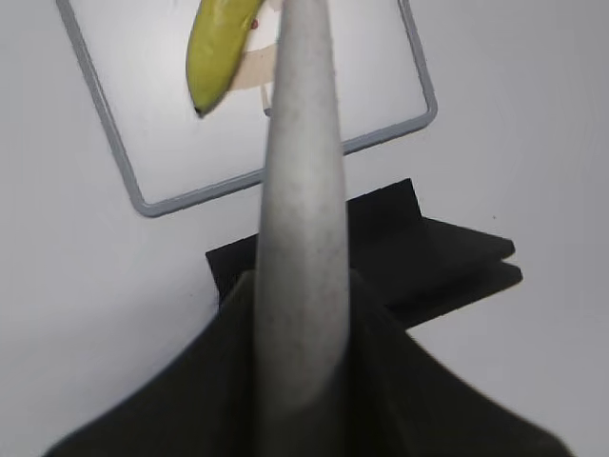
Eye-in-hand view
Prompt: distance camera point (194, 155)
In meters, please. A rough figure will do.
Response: roughly 0.31 m

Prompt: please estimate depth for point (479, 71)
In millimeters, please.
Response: roughly 342 mm

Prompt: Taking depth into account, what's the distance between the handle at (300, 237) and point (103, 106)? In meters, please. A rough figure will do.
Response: roughly 0.26 m

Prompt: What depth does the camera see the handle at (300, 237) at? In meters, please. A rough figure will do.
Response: roughly 0.09 m

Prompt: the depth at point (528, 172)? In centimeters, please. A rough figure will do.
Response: roughly 35 cm

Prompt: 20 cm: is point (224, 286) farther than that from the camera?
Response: yes

